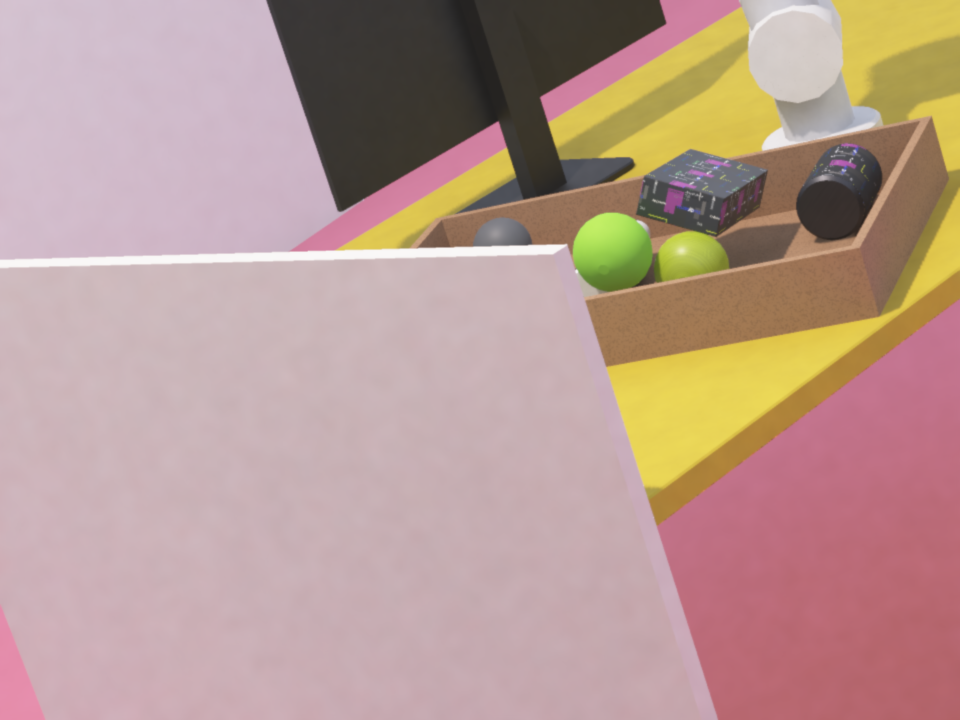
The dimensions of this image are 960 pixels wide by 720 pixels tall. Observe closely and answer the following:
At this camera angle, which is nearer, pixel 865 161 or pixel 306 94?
pixel 865 161

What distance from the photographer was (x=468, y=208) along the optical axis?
399.7cm

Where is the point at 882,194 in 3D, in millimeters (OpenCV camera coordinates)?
(413, -170, 3308)

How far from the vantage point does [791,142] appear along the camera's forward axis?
373.7 centimetres

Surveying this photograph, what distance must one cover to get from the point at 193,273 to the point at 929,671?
1.26 metres

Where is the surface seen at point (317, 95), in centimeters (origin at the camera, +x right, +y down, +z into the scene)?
(-18.7, -30.5, 372.1)

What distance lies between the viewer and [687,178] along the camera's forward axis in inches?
134.12

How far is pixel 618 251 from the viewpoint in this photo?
3.33 m

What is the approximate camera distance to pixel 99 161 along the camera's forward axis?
635.0 cm

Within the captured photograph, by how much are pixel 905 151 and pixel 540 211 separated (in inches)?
18.56

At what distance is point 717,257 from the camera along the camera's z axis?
335.3cm

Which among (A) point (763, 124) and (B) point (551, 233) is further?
(A) point (763, 124)

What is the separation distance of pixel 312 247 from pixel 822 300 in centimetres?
362.3

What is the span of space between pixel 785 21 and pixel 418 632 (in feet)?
2.94

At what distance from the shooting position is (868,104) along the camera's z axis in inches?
154.20

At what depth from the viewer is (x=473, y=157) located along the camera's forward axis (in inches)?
277.16

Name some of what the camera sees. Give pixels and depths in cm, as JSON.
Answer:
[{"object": "monitor", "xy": [448, 83], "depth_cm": 386.4}, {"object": "box", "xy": [701, 192], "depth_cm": 336.4}]

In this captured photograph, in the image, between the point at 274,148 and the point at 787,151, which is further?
the point at 274,148
